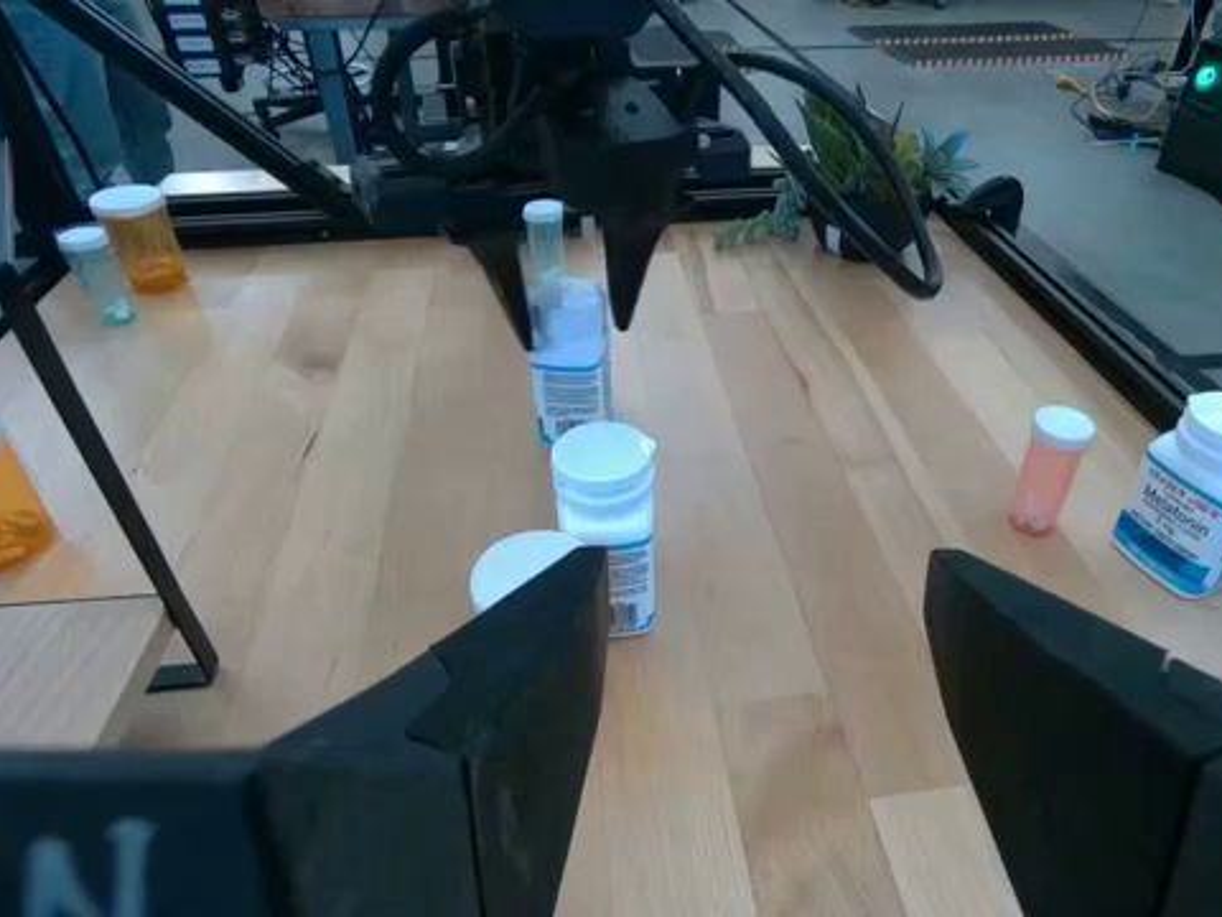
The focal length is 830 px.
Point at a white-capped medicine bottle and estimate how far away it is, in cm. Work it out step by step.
Location: (568, 357)
Opposite edges: (533, 322), (607, 319)
Size in pixels = √((607 − 533)² + (322 − 319)²) = 74 px
Real size ≈ 3.8 cm
Depth = focal length × real size / size in pixels = 830 × 3.8 / 74 = 42.6 cm
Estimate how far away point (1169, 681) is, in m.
0.070
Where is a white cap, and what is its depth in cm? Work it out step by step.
Location: (512, 551)
Opposite edges: (470, 590), (554, 532)
Size in pixels = √((554 − 470)² + (590 − 532)²) = 102 px
Real size ≈ 3.7 cm
Depth = focal length × real size / size in pixels = 830 × 3.7 / 102 = 30.1 cm
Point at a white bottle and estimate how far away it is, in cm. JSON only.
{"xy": [1213, 485], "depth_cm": 34.4}
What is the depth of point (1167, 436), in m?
0.360
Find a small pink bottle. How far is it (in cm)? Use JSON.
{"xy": [1060, 436], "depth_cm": 37.2}
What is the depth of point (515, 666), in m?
0.074
